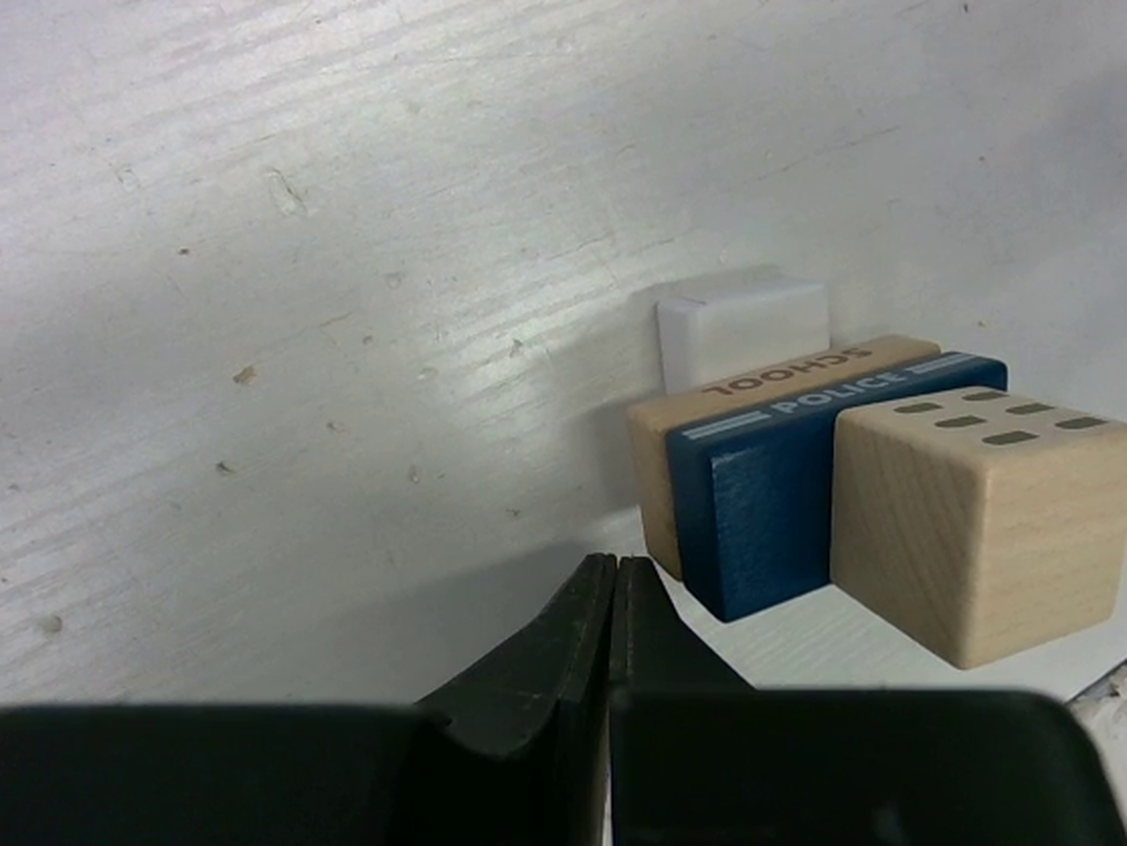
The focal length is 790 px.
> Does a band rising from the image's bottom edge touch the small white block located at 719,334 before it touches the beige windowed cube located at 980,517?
No
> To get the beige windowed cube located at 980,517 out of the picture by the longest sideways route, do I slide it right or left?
Left
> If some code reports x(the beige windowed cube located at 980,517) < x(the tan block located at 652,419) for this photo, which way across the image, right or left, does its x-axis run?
Left
